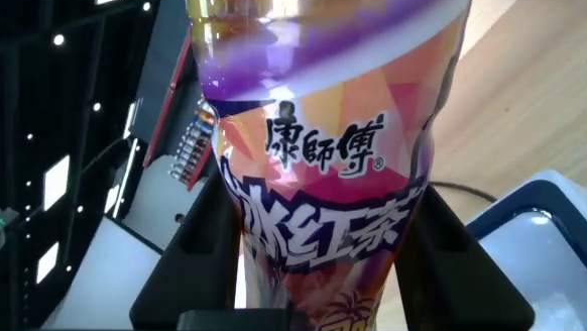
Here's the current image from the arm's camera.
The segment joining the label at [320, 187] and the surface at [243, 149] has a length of 1.9 cm.
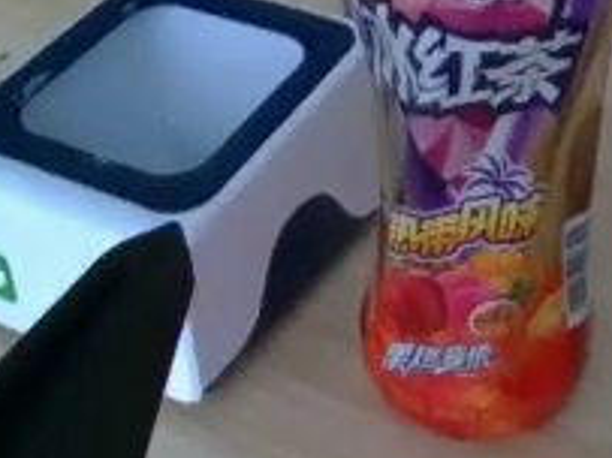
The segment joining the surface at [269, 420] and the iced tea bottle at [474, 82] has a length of 13.3 cm.
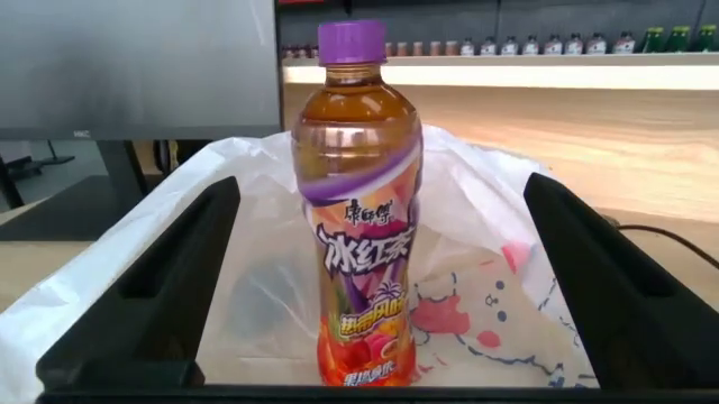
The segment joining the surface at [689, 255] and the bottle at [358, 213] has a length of 37.8 cm.
